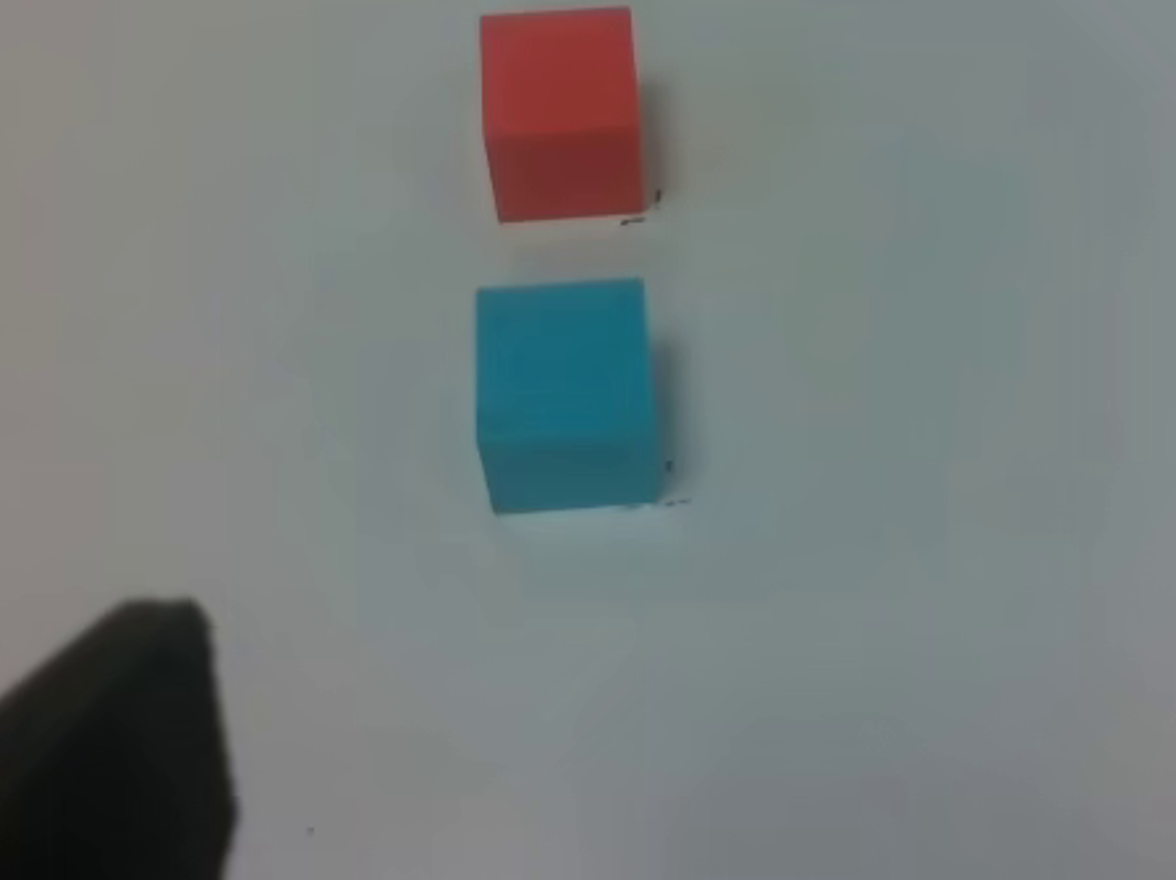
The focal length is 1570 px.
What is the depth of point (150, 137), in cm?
44.9
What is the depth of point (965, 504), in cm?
38.4
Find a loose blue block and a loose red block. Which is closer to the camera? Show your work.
Loose blue block: at (564, 388), depth ≈ 35.9 cm
Loose red block: at (564, 111), depth ≈ 40.2 cm
Comparison: 35.9 < 40.2
Closer: loose blue block
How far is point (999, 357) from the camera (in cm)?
40.7
